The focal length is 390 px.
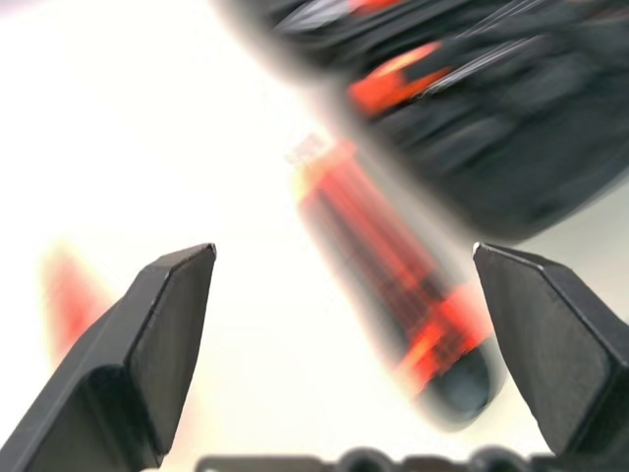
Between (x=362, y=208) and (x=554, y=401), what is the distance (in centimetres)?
12.0

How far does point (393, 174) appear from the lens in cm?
20.0

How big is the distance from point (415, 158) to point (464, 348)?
0.093 meters

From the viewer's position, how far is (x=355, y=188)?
186mm

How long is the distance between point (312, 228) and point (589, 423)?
5.36 inches

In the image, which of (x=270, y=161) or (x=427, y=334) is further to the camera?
(x=270, y=161)

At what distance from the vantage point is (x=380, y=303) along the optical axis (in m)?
0.165

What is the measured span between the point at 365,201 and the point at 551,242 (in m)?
0.095

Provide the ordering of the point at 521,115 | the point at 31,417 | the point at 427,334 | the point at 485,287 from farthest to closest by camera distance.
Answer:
the point at 521,115, the point at 427,334, the point at 485,287, the point at 31,417

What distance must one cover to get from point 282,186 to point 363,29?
10.4 centimetres

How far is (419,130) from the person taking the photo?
0.632 ft

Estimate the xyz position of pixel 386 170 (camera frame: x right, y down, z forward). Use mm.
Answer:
(37, -35, 201)

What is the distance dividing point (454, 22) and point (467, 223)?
0.130 metres

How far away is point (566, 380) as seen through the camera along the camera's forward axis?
6.6 cm

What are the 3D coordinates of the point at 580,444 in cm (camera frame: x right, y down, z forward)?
(4.4, 3.4, 6.4)

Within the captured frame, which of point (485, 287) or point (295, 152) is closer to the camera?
point (485, 287)

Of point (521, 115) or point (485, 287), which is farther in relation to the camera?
point (521, 115)

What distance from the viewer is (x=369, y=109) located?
0.207 meters

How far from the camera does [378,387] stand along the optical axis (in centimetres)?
15.5

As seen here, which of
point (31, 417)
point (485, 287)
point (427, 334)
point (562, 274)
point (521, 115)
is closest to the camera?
point (31, 417)

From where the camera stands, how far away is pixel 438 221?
0.619ft

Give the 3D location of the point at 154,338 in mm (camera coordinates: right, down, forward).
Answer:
(-27, 17, 65)

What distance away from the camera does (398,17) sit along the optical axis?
22.2 cm
